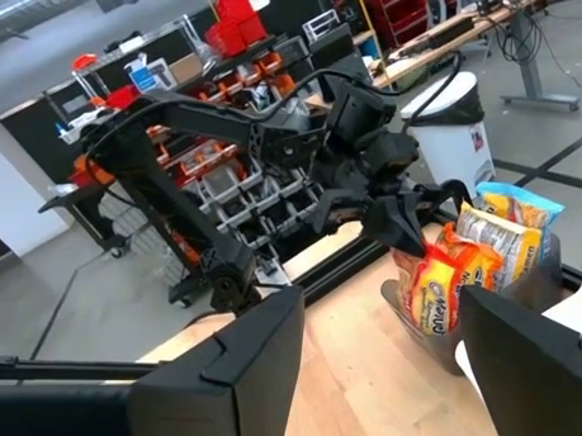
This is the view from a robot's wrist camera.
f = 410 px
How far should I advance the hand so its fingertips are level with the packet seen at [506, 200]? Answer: 38.8 centimeters.
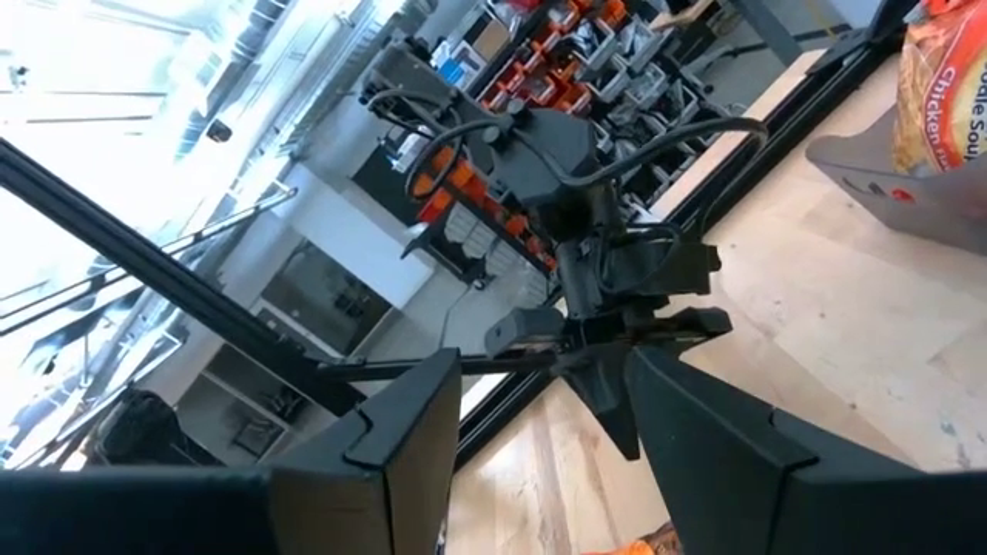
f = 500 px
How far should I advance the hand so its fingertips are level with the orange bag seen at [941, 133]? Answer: 22.3 centimeters.
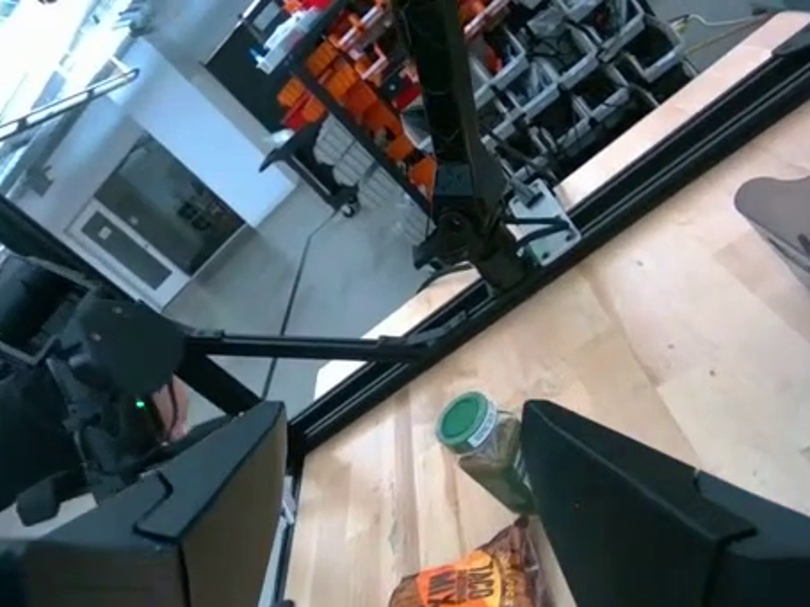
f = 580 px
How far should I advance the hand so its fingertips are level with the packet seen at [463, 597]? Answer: 21.6 centimeters.
